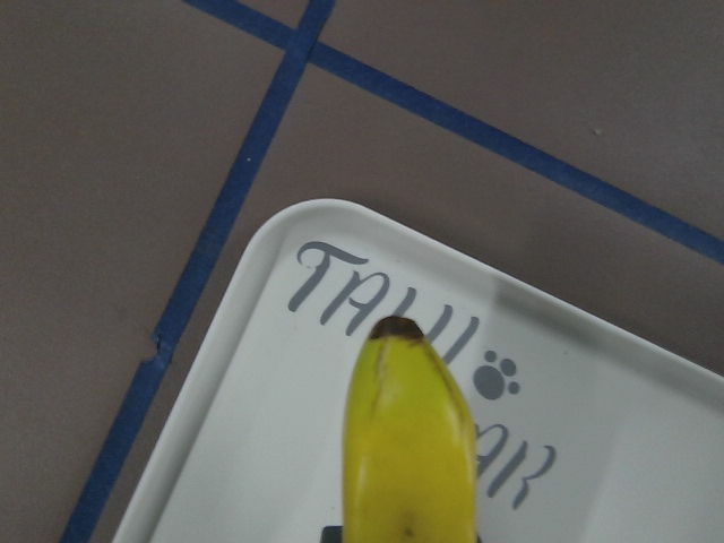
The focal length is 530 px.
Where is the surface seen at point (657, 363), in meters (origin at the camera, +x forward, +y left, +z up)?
(0.217, -0.122, -0.037)

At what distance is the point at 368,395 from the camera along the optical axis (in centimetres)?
13.4

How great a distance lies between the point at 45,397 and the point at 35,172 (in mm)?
86

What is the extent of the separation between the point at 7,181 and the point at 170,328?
0.084 m

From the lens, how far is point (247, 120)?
21.1 cm

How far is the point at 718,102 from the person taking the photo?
23.0cm

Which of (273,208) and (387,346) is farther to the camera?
(273,208)

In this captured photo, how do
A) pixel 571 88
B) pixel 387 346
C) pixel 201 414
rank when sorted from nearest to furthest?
pixel 387 346
pixel 201 414
pixel 571 88

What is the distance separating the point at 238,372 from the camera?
204 mm

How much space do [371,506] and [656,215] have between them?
179mm

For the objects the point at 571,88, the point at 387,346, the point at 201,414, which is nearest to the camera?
the point at 387,346

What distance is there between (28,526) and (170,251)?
11.6 cm

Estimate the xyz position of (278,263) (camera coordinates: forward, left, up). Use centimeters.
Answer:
(20.6, 3.3, 0.5)

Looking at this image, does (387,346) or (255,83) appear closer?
(387,346)

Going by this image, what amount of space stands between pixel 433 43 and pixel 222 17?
8.7cm

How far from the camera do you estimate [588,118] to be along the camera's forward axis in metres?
0.224

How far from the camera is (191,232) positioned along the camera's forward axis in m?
0.207

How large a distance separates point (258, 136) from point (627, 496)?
0.211 meters

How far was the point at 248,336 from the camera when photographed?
0.205 m

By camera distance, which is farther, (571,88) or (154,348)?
(571,88)

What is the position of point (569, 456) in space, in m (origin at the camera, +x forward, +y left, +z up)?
(0.215, -0.085, -0.075)

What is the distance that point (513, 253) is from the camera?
8.60 inches

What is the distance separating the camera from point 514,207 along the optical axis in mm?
219
